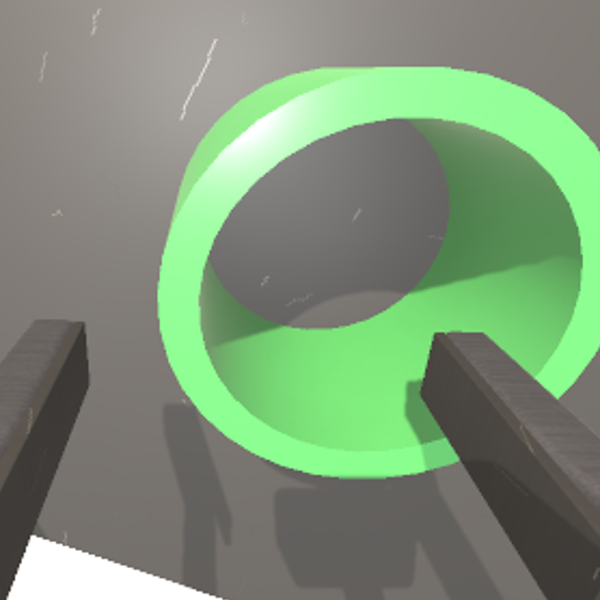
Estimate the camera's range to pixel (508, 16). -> 11.3 cm
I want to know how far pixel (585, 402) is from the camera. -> 19.1 cm
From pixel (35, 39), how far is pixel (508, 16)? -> 12.7 cm
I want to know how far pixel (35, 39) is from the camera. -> 8.7 cm
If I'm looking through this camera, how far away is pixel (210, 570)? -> 20.7 cm
